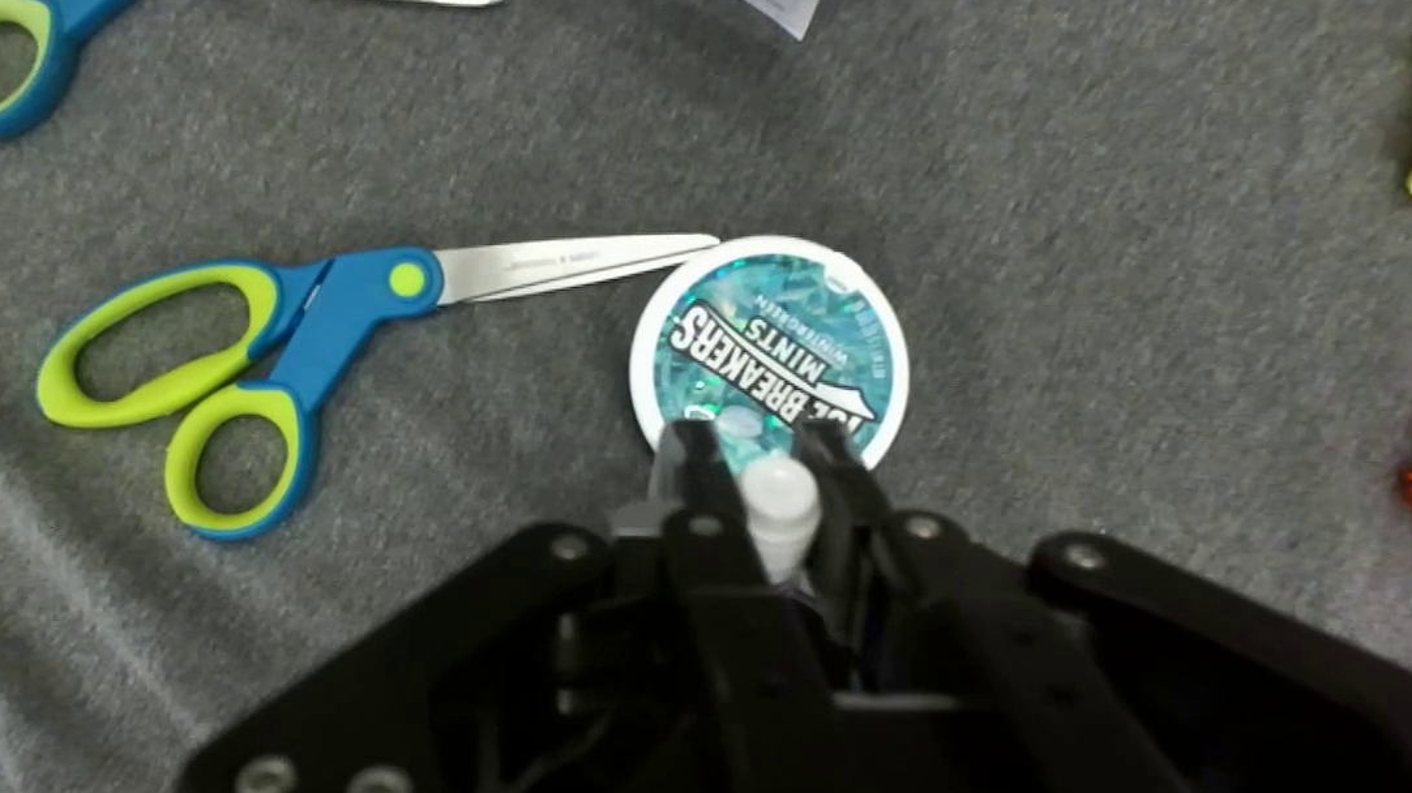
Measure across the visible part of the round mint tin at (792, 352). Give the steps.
True size: about 7.8 cm
Edge pixels: (627, 358), (907, 349)
Apparent size = sqrt((907 - 627)^2 + (358 - 349)^2) = 280 px
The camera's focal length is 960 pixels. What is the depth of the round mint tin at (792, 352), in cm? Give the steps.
Depth = focal length * true size / apparent size = 960 * 7.8 / 280 = 26.7 cm
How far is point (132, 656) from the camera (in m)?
0.29
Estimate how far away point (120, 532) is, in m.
0.29
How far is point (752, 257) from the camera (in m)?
0.27
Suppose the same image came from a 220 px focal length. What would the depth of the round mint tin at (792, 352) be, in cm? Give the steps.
Depth = focal length * true size / apparent size = 220 * 7.8 / 280 = 6.1 cm
